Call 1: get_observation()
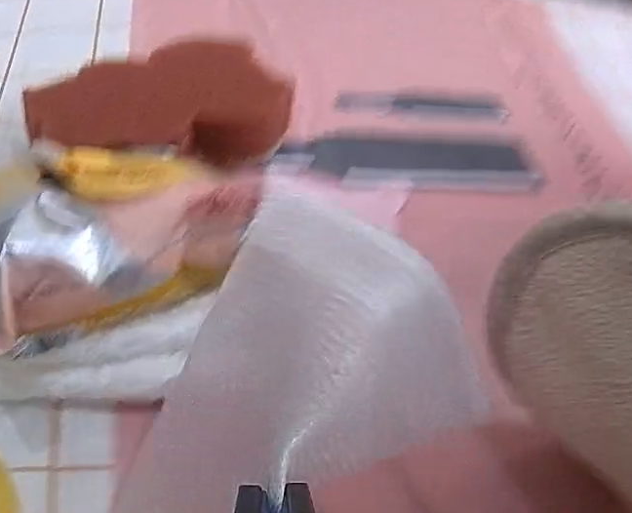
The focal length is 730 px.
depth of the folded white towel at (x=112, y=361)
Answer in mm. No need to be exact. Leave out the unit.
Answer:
239
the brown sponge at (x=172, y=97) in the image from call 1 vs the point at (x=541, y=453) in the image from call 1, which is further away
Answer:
brown sponge at (x=172, y=97) in the image from call 1
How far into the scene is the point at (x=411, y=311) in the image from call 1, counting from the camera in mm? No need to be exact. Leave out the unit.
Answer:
156
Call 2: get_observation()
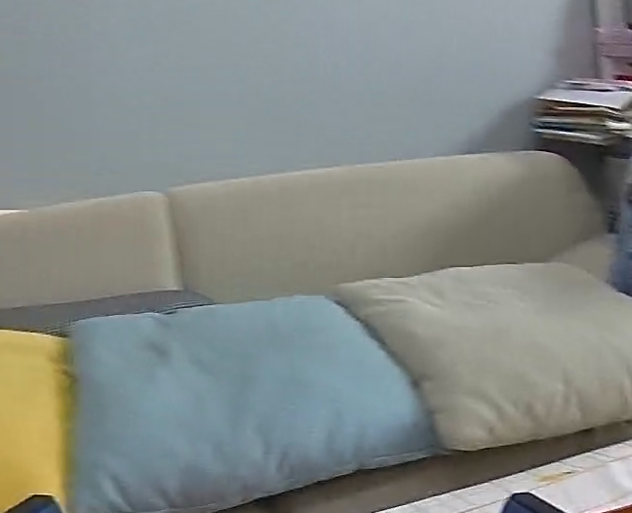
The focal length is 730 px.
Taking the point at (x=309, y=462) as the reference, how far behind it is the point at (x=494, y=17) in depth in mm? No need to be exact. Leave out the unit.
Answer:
992
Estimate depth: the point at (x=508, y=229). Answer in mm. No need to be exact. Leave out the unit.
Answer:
1613
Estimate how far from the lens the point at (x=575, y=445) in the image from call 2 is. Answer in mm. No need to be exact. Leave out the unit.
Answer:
865
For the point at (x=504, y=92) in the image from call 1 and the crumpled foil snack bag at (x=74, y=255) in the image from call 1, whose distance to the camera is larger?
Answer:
point at (x=504, y=92) in the image from call 1
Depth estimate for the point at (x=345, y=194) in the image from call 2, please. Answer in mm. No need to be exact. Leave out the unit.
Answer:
1548
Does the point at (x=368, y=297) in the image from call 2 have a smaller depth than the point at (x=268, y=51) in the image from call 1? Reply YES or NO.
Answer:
NO
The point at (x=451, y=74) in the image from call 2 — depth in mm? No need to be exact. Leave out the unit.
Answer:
1756
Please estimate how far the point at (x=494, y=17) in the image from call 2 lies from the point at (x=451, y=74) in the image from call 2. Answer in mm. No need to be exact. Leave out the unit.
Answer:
207
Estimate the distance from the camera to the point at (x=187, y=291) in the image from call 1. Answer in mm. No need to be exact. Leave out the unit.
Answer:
250
